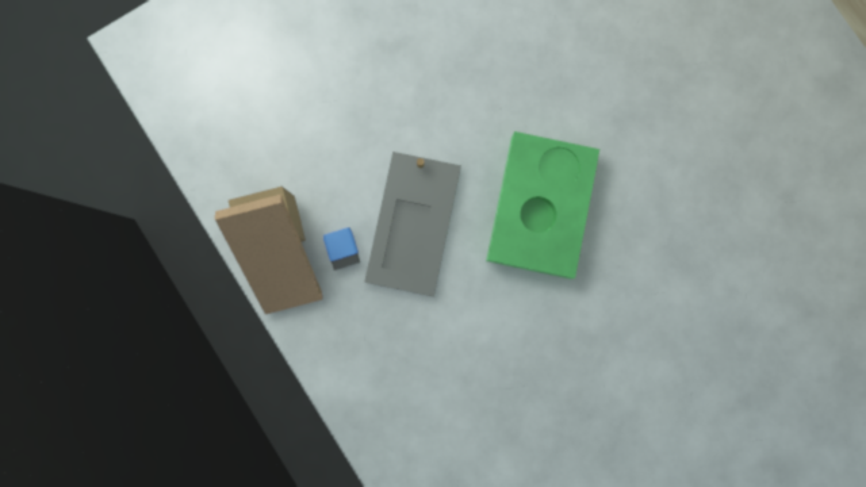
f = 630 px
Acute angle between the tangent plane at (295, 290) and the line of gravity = 44 degrees
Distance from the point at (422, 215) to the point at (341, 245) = 10.7 cm
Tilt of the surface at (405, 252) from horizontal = 0 degrees
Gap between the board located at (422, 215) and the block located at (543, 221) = 5.4 cm
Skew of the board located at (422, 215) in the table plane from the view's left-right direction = 78 degrees
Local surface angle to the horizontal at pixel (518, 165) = 0 degrees
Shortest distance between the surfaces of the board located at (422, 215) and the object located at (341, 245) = 1.0 cm
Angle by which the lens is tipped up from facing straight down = 5 degrees
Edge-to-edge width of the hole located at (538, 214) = 4.4 cm
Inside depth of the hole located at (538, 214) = 1.9 cm
